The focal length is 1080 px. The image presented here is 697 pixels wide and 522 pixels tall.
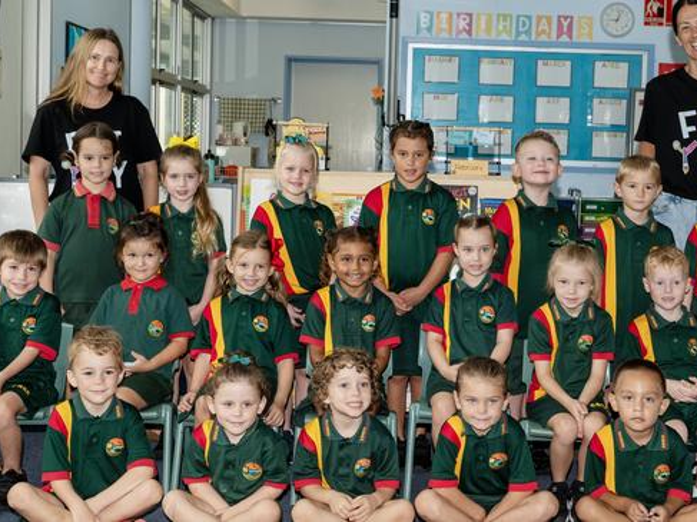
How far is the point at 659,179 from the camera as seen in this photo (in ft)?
12.2

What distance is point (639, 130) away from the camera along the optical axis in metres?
4.02

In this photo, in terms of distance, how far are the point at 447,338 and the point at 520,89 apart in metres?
4.17

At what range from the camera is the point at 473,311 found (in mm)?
3613

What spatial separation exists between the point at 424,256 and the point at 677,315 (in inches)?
37.0

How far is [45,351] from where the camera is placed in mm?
3622

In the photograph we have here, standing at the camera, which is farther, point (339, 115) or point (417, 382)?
point (339, 115)

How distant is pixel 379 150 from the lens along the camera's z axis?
23.1ft

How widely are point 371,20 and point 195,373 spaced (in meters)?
10.5

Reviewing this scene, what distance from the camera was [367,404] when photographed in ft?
10.2

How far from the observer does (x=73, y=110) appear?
4077 millimetres

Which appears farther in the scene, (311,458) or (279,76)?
(279,76)

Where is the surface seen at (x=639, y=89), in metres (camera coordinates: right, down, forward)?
(1.90, -1.12, 7.00)

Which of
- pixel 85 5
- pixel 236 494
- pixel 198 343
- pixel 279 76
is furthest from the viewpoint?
pixel 279 76

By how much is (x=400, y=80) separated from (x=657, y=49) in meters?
1.79

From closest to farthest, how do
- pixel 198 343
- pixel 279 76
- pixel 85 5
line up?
pixel 198 343
pixel 85 5
pixel 279 76

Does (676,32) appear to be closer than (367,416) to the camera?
No

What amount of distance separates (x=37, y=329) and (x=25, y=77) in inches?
107

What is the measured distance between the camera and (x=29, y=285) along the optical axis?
364 cm

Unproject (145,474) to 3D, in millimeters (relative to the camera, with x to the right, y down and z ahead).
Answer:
(-584, 614, 3142)

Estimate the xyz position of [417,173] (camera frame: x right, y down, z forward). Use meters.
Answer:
(0.25, -0.32, 4.00)

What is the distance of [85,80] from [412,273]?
1422 mm

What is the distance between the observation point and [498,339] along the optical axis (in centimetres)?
358
